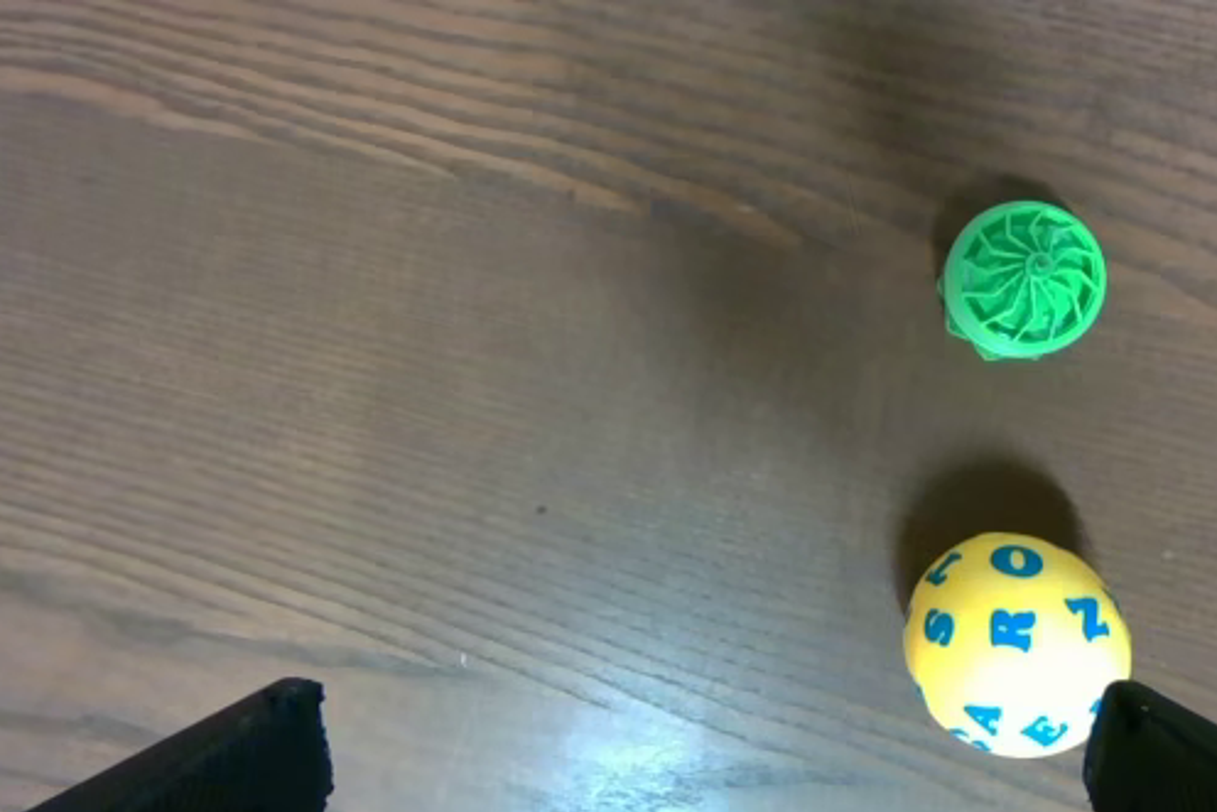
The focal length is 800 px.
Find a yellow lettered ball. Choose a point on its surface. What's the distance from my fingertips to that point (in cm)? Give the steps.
Where the fingertips would meet: at (687, 725), depth: about 9.5 cm
Yellow lettered ball: at (1014, 639), depth: about 21.8 cm
Forward = object depth - fingertip depth = 21.8 - 9.5 = 12.3 cm
Right of the fingertips: about 8.9 cm
Down from the fingertips: about 2.0 cm
Distance = sqrt(forward^2 + right^2 + down^2) = sqrt(12.3^2 + 8.9^2 + 2.0^2) = 15.3 cm
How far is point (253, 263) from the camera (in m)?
0.310
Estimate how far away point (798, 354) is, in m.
0.291
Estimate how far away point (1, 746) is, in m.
0.305
